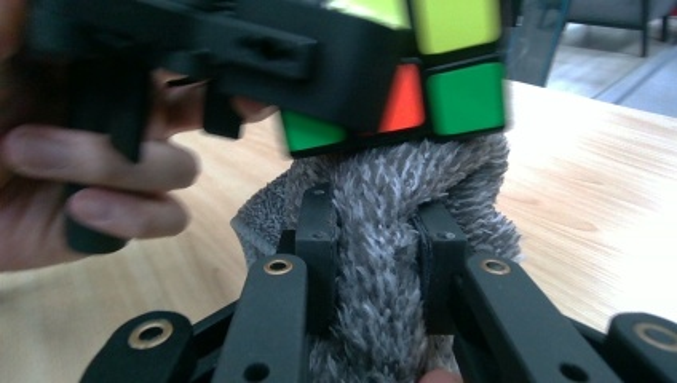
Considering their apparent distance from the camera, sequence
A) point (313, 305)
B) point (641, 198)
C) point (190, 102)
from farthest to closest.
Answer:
1. point (641, 198)
2. point (190, 102)
3. point (313, 305)

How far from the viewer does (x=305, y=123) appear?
8.8cm

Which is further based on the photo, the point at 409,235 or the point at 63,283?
the point at 63,283

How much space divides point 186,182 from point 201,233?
138 mm

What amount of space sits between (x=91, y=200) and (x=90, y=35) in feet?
0.241

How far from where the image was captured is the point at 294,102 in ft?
0.253

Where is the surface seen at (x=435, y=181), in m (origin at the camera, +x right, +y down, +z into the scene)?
(0.025, -0.003, 0.088)

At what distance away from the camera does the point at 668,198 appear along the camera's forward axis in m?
0.272

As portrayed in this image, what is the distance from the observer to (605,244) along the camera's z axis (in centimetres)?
23.7

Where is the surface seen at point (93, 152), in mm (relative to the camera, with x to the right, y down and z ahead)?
(-82, -14, 116)

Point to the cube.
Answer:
[399,88]

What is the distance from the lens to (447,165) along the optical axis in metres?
0.089

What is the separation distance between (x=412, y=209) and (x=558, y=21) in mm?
1921

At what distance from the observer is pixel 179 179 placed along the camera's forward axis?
14.0cm

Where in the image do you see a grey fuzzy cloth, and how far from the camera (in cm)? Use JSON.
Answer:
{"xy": [384, 216], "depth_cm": 8.1}

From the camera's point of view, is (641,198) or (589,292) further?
(641,198)

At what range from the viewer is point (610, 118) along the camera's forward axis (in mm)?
382

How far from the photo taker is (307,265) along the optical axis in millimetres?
75
